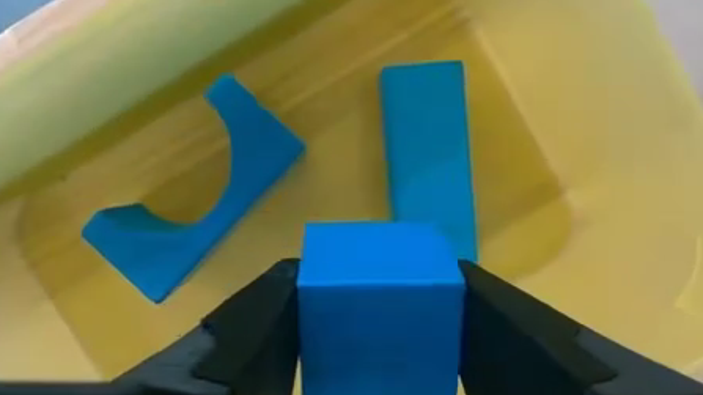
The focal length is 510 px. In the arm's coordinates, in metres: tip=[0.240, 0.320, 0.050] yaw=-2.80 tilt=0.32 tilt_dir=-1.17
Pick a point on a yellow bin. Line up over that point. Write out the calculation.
Yellow bin: at (647, 131)
Spot straight below the gripper: (382, 285)
Error right in the picture ≈ 0.063 m
Error up in the picture ≈ 0.034 m
Picture right, in the arm's axes = (cos(yaw), sin(yaw)) = (cos(-2.80), sin(-2.80)) = (-0.942, -0.335)
Picture up, in the arm's axes = (-sin(yaw), cos(yaw)) = (0.335, -0.942)
Move = error right × picture right + error up × picture up = 0.063 × (-0.942, -0.335) + 0.034 × (0.335, -0.942) = (-0.048, -0.053) m
New position = tip + move = (0.240, 0.320) + (-0.048, -0.053) = (0.192, 0.267) m
Length of the move = √((-0.048)² + (-0.053)²) = 0.072 m
Lined up before moving (within 0.02 m)? 0.072 ≥ 0.02, so no
